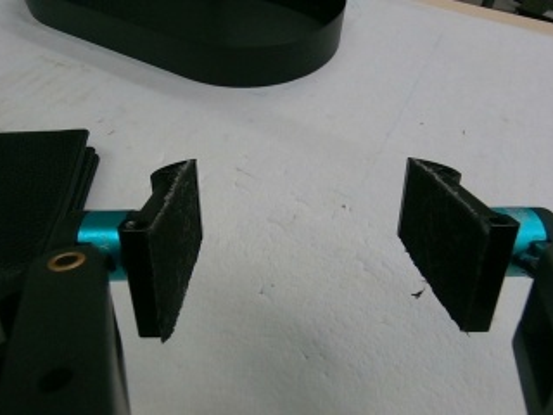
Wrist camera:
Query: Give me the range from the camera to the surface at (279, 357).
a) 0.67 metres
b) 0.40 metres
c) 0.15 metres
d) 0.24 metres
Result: c
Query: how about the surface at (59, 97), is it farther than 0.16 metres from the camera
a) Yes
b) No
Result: a
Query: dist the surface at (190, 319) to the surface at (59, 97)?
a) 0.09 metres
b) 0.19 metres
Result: b
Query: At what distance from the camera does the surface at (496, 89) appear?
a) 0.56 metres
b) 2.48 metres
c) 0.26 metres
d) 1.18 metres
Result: c
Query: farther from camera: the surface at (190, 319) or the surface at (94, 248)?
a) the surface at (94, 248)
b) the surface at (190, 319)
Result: b
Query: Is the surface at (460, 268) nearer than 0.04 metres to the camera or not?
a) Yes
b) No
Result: b
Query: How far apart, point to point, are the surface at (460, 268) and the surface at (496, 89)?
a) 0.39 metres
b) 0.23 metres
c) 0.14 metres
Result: b
